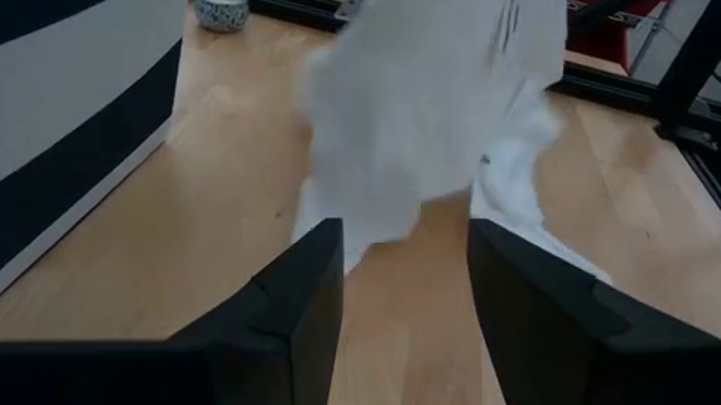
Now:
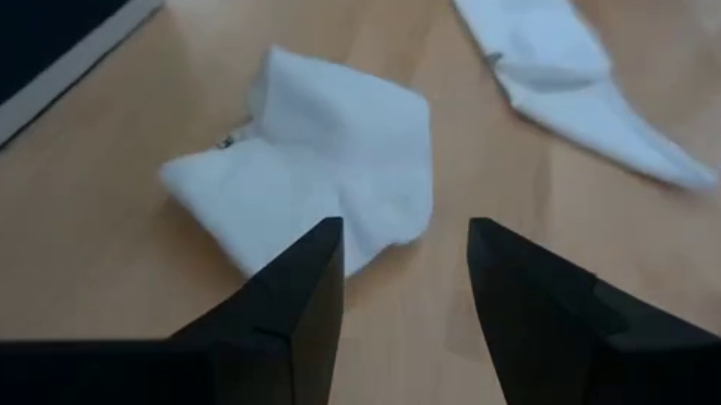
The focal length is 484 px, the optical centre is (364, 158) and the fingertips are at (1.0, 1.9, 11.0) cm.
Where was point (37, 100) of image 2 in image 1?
[64, 226]
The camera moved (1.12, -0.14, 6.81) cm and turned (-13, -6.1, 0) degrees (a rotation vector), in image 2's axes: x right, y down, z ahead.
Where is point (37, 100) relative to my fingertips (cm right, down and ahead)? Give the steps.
Match in image 1: (64, 226)
Lens distortion: small
Corrected for the turn = (64, 226) rotated by (13, 6.1, 0) degrees = (133, 115)
Parallax in x = 133 - 37 = 96 px
Pixels from centre = 133 - 364 = -231 px
Depth = (focal length × move right - pixels from centre × move ahead) / parallax = (484 × 1.12 - (-231) × 6.81) / 96 = (542.08 - (-1573.11)) / 96 = 2115.19 / 96 = 22.0 cm
Right of the camera ≈ -15.0 cm
Down from the camera ≈ -2.7 cm
From the fingertips = (right, down, depth) - fingertips = (-15.0, -2.7, 22.0) - (1.0, 1.9, 11.0) = (-16.0, -4.6, 11.0) cm
Would the fingertips close on that exact spot? no
